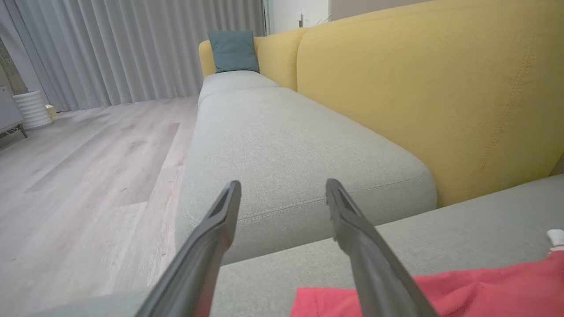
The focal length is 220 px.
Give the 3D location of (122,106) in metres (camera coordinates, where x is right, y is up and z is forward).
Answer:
(-2.081, 0.805, 2.733)

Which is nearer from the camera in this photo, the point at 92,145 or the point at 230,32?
the point at 92,145

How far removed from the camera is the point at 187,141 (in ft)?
5.090

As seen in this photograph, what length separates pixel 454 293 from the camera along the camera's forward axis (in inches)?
7.43

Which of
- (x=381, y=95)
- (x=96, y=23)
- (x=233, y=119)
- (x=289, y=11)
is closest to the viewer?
(x=381, y=95)

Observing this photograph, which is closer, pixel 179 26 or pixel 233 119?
pixel 233 119

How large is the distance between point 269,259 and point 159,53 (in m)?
3.356

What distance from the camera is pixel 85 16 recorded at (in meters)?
2.320

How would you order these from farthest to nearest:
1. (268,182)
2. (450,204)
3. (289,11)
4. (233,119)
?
(289,11)
(233,119)
(450,204)
(268,182)

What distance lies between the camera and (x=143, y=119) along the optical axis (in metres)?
2.103

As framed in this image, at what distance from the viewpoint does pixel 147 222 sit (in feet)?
2.725

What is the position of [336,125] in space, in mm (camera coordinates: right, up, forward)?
(159, 128, 635)

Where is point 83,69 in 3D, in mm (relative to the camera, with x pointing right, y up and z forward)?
(-2477, 1236, 2558)

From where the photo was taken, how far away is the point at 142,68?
274.7 cm

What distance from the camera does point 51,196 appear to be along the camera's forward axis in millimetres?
1014

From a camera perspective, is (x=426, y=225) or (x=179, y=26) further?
(x=179, y=26)

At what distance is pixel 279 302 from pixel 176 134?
176.2cm

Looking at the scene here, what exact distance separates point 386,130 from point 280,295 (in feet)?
1.914

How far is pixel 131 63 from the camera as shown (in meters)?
2.683

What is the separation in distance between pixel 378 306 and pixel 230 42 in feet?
8.351

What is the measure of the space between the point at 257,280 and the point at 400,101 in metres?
0.570

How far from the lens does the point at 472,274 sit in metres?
0.200

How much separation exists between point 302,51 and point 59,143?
2030mm
